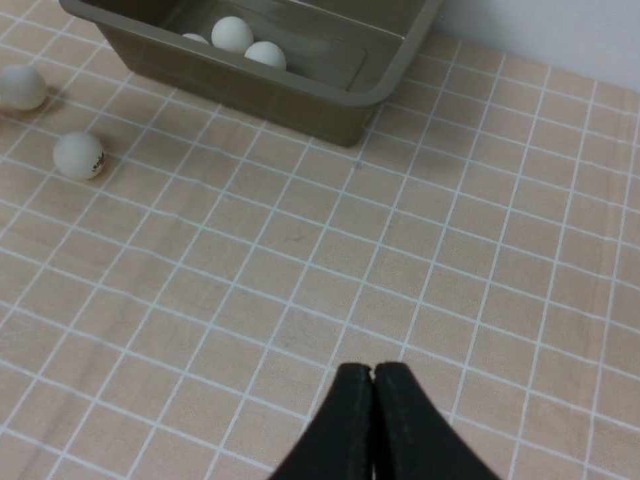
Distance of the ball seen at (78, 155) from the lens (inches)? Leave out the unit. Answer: 20.1
